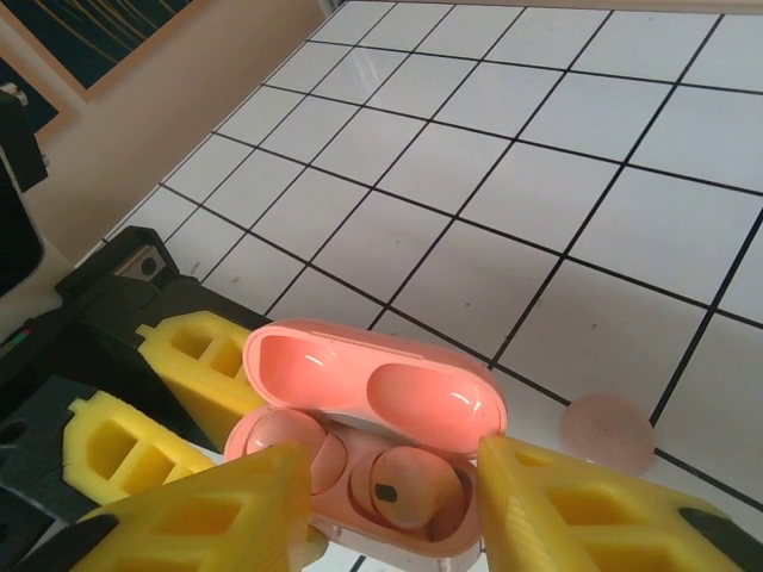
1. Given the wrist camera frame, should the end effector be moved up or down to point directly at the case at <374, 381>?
up
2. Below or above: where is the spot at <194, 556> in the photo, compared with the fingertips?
below
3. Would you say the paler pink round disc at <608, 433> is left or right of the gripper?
right
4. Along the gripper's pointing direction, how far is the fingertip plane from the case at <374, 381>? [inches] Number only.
0.5
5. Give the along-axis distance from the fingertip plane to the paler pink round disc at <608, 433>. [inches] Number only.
5.6
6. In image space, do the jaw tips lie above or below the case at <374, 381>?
below
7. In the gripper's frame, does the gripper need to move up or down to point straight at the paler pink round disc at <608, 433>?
down
